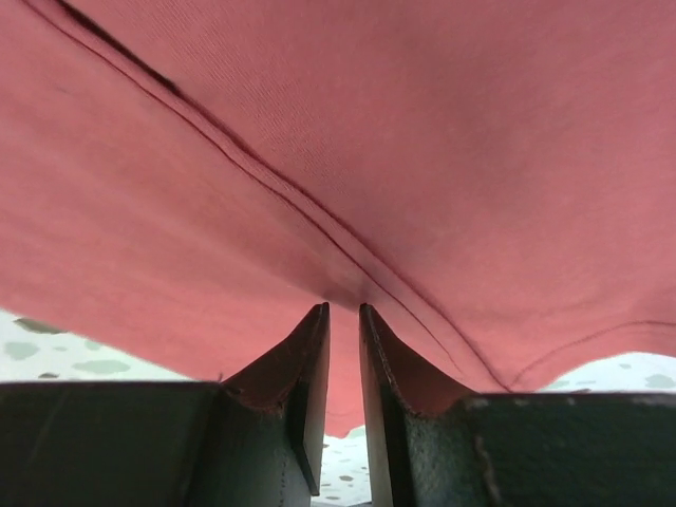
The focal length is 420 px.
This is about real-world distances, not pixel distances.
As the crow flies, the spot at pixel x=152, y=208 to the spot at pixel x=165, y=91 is 4.0 cm.
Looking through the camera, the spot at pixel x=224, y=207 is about 12.4 cm away.
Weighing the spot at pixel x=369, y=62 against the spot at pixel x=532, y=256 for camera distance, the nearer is the spot at pixel x=369, y=62.
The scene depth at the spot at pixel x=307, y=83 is 9.6 cm.
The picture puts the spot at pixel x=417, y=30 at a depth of 8.7 cm.
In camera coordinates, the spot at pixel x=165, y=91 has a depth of 9.7 cm.
